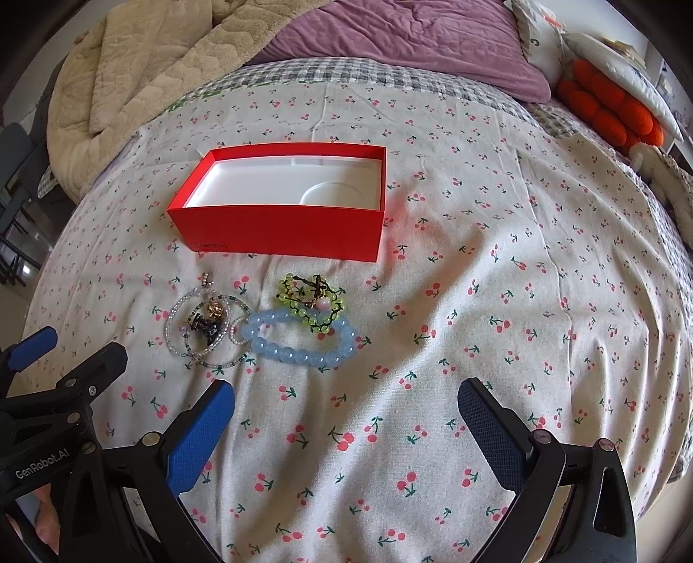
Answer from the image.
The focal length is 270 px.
(1) Can you measure the open red box near (282, 225) to the dark charm near (205, 328)?
Solution: 10.0 cm.
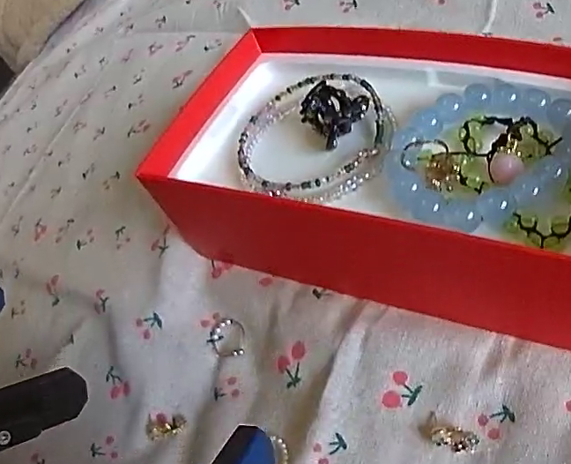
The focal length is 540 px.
(2) Can you measure the box near (379, 258) to the spot at (66, 90)?
Solution: 36.4 cm.
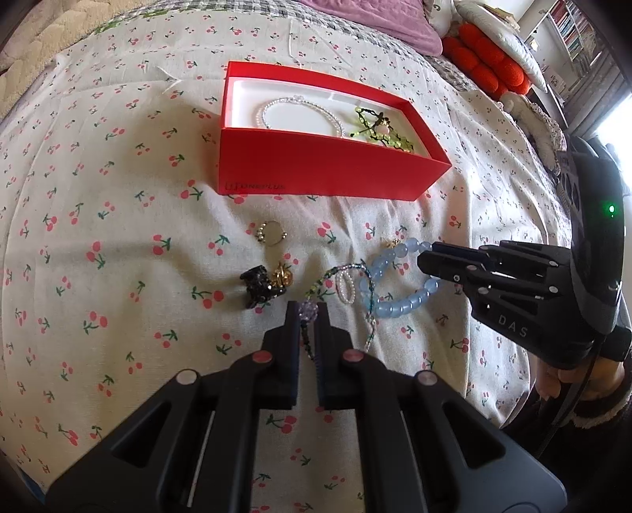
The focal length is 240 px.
(3) Can you measure the small gold charm near (391, 243) to the open red box near (316, 174)?
Solution: 8.4 cm.
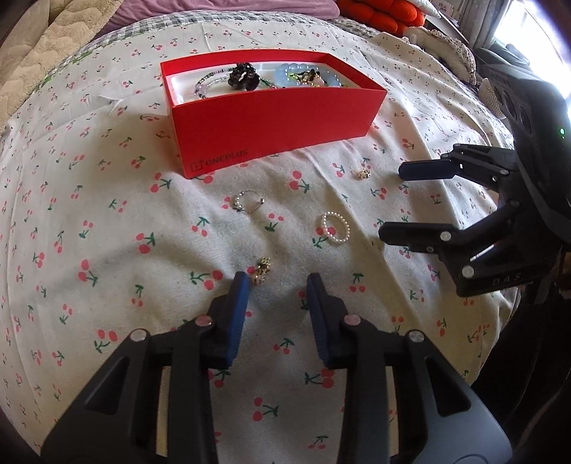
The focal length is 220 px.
(4) Can you measure the spot at (215, 68) to the red box near (278, 118)?
Solution: 8.6 cm.
